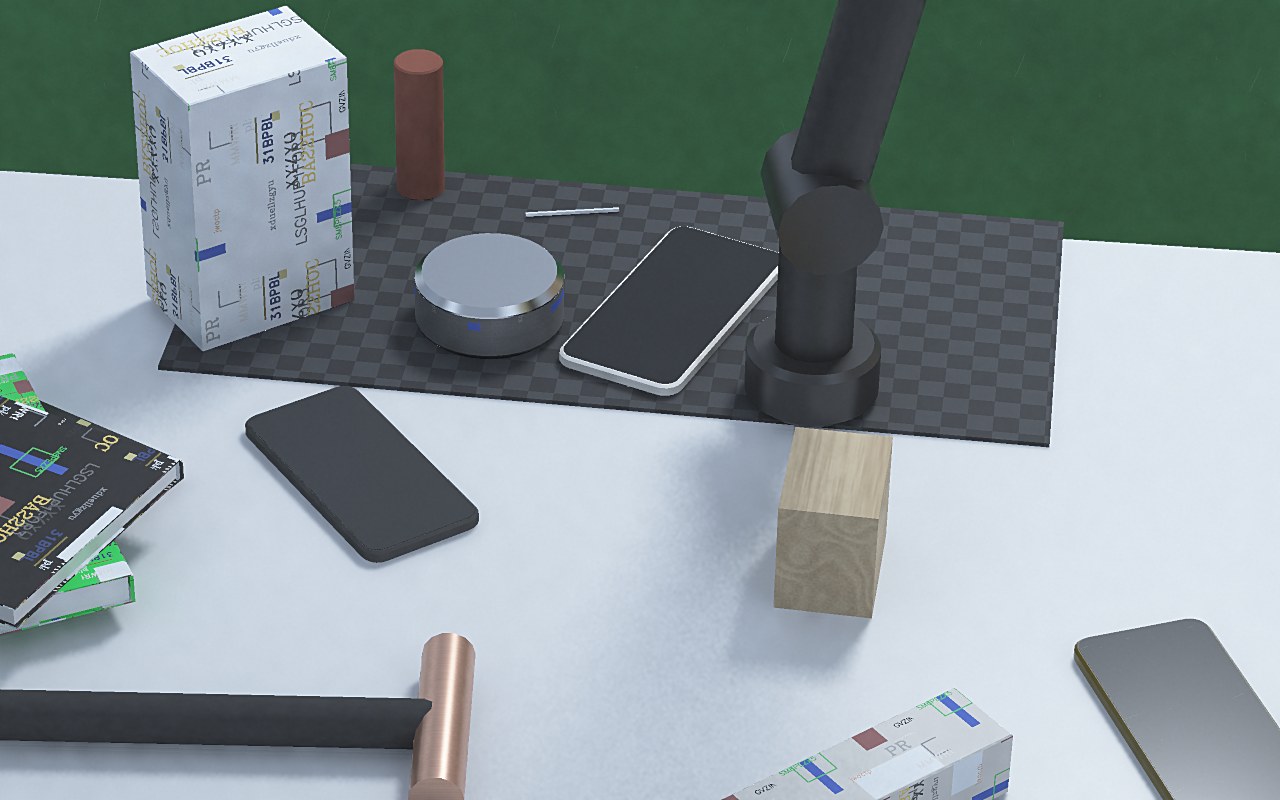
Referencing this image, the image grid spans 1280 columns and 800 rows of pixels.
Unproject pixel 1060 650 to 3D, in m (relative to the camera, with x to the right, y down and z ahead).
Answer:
(0.215, 0.128, 1.924)

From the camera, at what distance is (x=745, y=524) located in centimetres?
200.7

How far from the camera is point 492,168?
2.668 metres

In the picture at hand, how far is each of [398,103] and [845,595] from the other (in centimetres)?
47.1

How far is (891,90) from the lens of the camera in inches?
77.79

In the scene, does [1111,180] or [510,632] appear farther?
[1111,180]

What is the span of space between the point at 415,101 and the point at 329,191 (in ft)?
0.407

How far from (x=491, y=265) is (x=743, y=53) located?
0.509m

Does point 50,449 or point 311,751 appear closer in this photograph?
point 311,751

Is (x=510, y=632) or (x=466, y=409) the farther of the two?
(x=466, y=409)

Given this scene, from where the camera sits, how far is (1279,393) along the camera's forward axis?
211.5 centimetres

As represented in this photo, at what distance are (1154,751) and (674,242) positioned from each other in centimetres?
50.6

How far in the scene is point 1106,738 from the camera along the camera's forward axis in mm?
1868

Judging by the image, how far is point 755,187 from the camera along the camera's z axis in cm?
265.7

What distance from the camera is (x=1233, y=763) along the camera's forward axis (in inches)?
72.51

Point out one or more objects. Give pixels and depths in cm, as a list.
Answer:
- block (832, 522): 191.2 cm

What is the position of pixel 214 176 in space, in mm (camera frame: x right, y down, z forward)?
(-234, -123, 2066)

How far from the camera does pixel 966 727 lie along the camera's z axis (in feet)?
5.956
